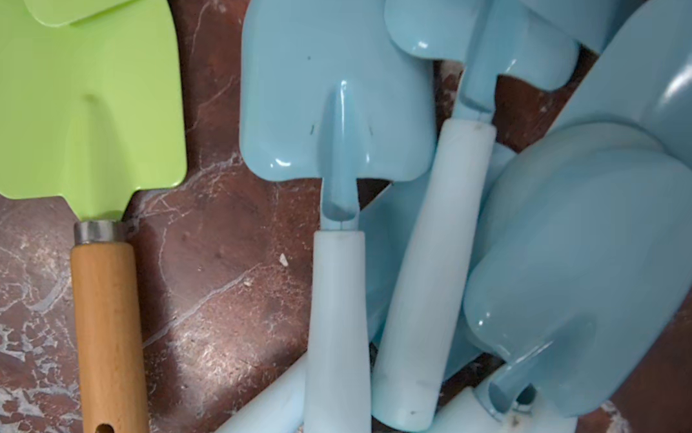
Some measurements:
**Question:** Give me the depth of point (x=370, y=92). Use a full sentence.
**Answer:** The z-distance from the camera to point (x=370, y=92) is 15.5 cm.

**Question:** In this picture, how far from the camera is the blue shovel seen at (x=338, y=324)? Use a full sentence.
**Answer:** From the viewpoint of this photo, the blue shovel seen at (x=338, y=324) is 14.1 cm away.

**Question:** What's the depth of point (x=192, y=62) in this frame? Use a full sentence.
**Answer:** The z-distance from the camera to point (x=192, y=62) is 17.1 cm.

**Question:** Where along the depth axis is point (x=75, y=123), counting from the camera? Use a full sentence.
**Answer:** The camera sees point (x=75, y=123) at a depth of 15.8 cm.

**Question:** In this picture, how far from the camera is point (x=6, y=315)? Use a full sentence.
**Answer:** The range from the camera to point (x=6, y=315) is 16.8 cm.

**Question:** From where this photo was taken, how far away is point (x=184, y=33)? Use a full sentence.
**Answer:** From where the picture was taken, point (x=184, y=33) is about 17.1 cm away.

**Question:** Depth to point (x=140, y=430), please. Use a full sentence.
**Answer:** The estimated depth of point (x=140, y=430) from the camera is 14.7 cm.

